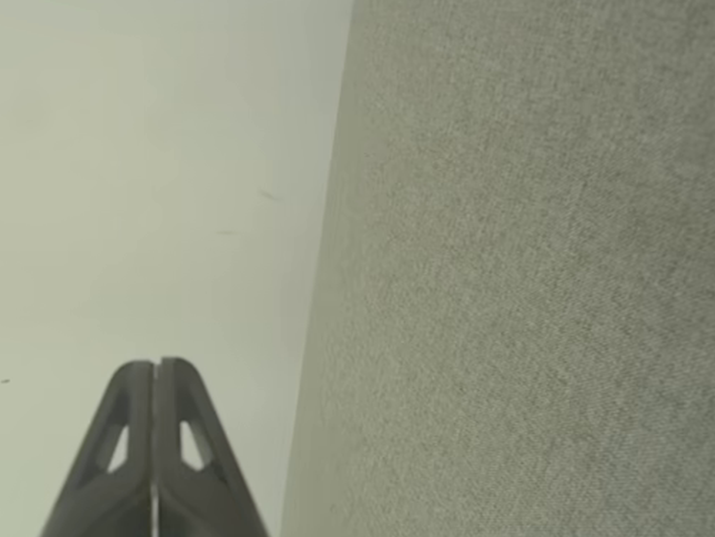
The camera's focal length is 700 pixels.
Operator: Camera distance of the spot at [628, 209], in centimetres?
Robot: approximately 20.2 centimetres
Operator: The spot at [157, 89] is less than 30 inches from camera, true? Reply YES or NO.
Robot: YES
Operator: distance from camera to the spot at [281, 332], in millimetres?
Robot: approximately 659 millimetres
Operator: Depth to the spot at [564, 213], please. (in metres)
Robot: approximately 0.226 metres
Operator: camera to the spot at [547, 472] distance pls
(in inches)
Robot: approximately 8.8 inches
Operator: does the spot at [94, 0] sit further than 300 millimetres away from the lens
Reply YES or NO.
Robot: YES
